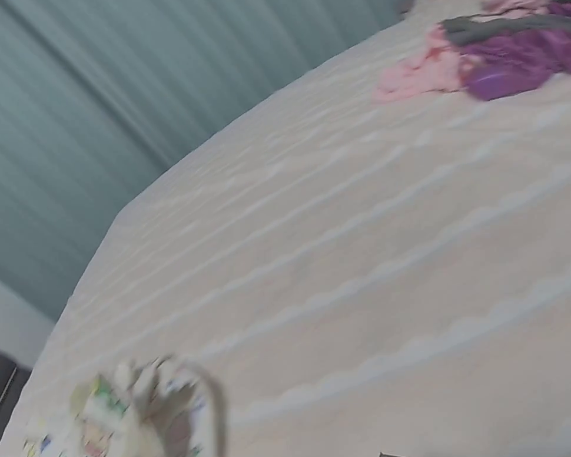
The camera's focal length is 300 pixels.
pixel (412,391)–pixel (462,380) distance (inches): 1.1
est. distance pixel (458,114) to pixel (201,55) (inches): 52.8
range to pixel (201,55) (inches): 53.7
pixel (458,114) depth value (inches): 14.0
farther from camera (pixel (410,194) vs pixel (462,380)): pixel (410,194)
